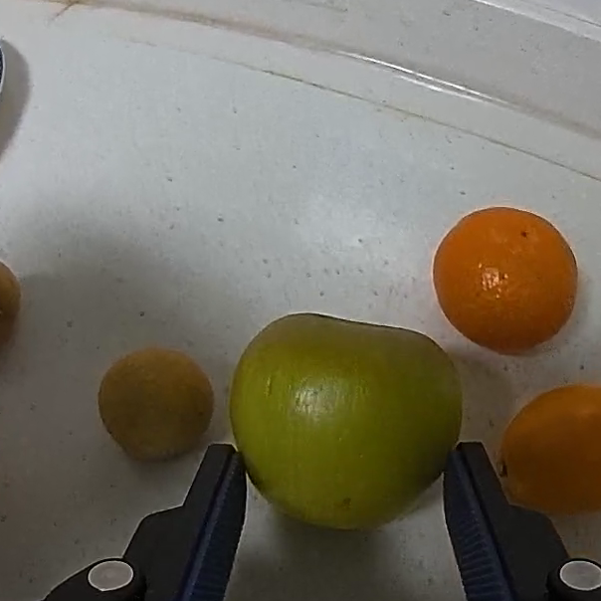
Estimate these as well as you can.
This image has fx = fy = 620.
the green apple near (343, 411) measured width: 2 inches.
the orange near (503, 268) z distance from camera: 6 inches.
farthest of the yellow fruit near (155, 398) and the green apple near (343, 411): The yellow fruit.
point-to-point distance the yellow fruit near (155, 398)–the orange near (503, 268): 4 inches.
